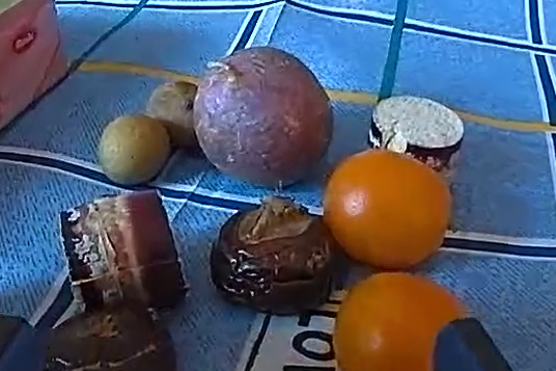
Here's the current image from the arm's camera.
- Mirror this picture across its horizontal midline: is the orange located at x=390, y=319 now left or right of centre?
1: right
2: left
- 1
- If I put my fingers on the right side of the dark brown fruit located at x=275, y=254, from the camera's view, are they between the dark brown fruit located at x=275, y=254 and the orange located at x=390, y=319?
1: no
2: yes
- 2
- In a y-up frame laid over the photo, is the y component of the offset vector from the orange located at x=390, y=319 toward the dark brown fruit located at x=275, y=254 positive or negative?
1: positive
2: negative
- 1
